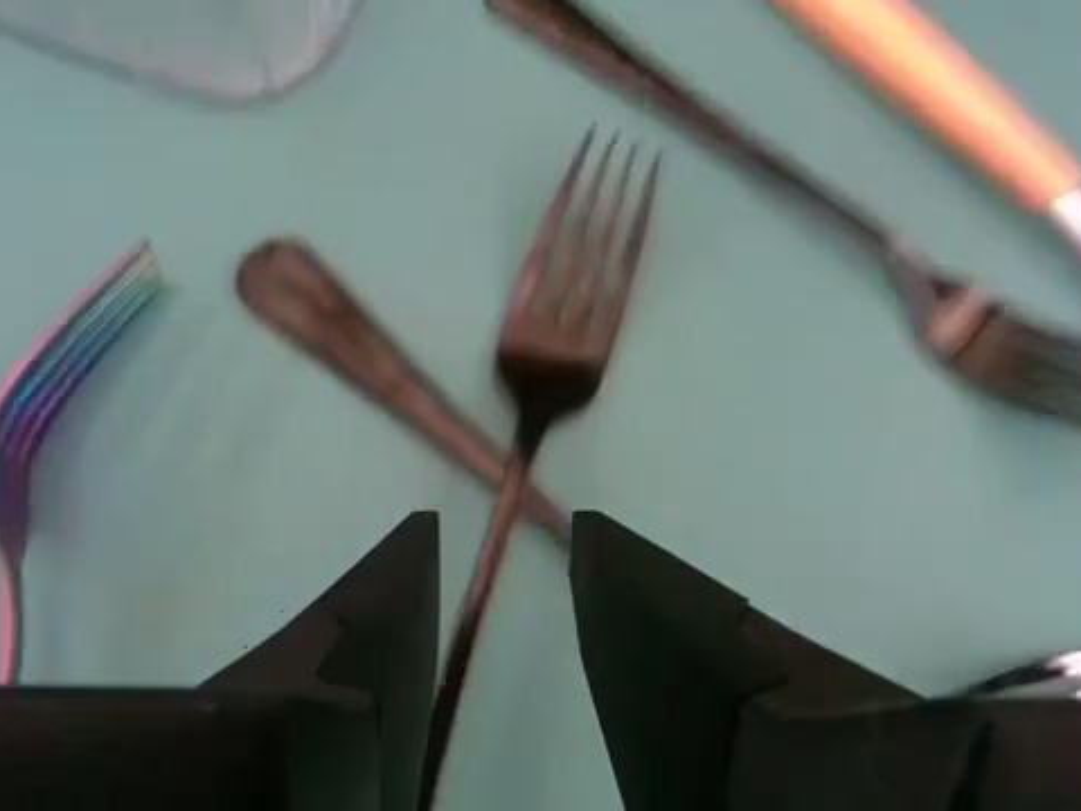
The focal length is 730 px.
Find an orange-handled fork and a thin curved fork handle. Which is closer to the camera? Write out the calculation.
Orange-handled fork: at (886, 37), depth ≈ 19.3 cm
Thin curved fork handle: at (296, 296), depth ≈ 17.3 cm
Comparison: 17.3 < 19.3
Closer to the camera: thin curved fork handle
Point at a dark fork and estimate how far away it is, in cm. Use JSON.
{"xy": [1050, 372], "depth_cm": 17.5}
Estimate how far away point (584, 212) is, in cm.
18.3
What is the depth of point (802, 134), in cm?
19.4
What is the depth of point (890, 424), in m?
0.170
